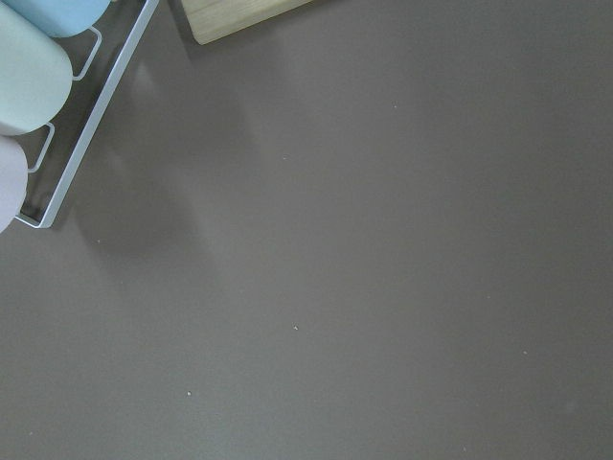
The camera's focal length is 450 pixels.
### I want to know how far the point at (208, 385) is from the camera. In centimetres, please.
38.5cm

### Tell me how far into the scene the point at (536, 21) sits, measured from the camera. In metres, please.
0.355m

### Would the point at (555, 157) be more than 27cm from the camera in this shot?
Yes

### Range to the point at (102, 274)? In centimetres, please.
38.9cm

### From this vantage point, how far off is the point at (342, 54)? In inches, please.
14.4in

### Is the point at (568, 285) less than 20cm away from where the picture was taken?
No

